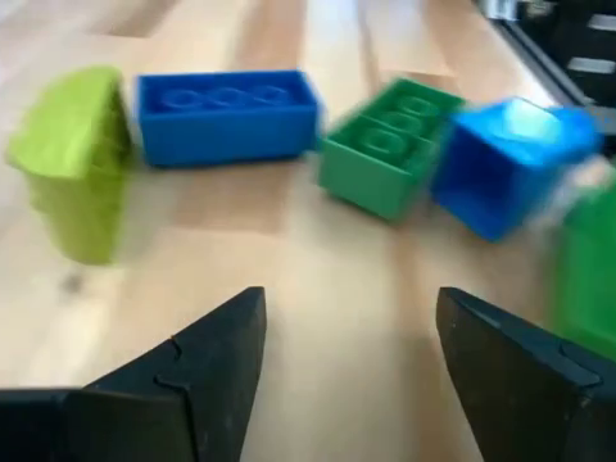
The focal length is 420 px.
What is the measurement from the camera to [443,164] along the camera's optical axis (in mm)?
143

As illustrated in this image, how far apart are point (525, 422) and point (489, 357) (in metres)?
0.01

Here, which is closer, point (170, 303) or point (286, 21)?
point (170, 303)

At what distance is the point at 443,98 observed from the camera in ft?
0.53

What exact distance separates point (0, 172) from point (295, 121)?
0.347 feet

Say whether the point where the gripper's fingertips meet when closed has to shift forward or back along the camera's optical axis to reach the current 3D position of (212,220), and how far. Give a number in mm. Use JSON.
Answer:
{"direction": "forward", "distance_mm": 29}

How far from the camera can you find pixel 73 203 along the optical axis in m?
0.11

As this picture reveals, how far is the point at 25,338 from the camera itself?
10.4 centimetres

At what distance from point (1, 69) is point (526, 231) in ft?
0.81

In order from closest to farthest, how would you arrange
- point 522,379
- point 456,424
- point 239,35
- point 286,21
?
1. point 522,379
2. point 456,424
3. point 239,35
4. point 286,21

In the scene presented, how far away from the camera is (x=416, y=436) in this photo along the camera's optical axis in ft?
0.30

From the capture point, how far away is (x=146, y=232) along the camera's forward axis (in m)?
0.13

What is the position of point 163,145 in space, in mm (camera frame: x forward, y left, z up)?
(145, 50, 29)

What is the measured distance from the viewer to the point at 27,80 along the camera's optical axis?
198 mm

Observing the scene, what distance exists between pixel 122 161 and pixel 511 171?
126 millimetres

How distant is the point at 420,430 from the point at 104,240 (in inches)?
3.77

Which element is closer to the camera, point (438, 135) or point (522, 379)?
point (522, 379)

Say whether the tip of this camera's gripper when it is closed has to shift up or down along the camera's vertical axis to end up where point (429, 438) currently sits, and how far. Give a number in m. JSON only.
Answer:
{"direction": "down", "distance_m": 0.027}

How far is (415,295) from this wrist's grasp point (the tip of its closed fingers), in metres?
0.02

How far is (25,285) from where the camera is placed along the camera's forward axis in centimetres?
11.5

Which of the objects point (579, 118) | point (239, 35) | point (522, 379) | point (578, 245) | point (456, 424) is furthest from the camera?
point (239, 35)

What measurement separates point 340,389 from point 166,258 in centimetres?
6.4

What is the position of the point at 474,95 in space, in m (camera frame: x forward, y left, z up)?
(0.221, -0.089, 0.073)

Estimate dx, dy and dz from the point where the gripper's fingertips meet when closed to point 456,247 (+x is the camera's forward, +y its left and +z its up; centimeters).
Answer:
(2.8, -3.6, 1.5)

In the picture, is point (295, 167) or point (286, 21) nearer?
point (295, 167)

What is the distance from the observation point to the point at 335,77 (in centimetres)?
22.4

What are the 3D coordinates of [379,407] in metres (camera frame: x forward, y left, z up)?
(0.097, -0.017, -0.041)
